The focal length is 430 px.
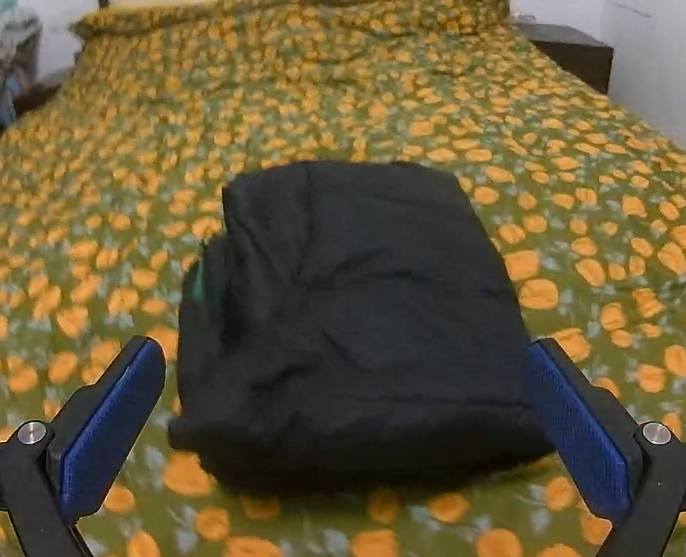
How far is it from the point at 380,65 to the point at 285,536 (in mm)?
1132

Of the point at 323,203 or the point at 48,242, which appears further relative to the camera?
the point at 48,242

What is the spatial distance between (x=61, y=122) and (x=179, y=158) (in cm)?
58.7

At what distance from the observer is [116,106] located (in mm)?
998

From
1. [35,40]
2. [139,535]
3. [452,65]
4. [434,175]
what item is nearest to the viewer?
[139,535]

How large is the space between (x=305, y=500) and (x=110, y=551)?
0.174m

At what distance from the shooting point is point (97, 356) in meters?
0.413

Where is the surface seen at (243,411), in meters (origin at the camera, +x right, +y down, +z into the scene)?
(-0.056, 0.077, 0.234)

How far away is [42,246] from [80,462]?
660 millimetres

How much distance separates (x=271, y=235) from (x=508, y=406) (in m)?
0.214

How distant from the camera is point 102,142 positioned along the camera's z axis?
0.856 meters

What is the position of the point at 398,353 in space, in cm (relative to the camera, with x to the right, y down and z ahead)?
(3.6, 4.9, 27.4)

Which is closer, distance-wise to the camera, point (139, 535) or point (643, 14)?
point (139, 535)

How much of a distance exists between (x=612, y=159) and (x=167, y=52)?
1.340 m

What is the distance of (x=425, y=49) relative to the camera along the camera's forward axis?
114.4 cm

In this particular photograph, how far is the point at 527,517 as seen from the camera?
0.926 feet

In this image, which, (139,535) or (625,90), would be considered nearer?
(139,535)

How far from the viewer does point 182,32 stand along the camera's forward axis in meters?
1.233

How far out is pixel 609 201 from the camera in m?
0.548

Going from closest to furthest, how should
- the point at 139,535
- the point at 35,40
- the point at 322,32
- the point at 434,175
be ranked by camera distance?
1. the point at 139,535
2. the point at 434,175
3. the point at 322,32
4. the point at 35,40

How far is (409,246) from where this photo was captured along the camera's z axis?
335 millimetres

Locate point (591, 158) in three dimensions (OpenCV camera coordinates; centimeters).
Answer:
(43.7, -19.7, 63.9)

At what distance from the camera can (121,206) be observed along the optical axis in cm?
63.3
